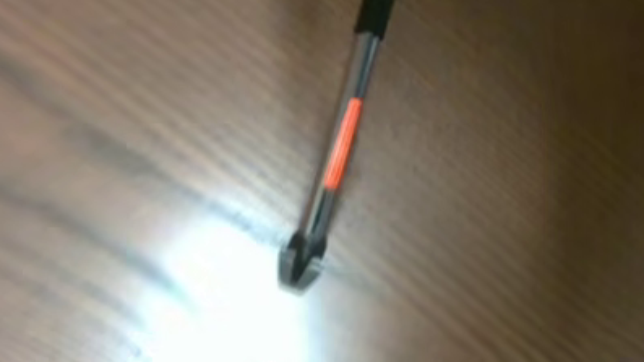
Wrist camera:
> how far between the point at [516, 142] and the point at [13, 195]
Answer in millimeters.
226
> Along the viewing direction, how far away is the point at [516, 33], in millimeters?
224
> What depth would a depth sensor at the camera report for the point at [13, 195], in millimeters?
241
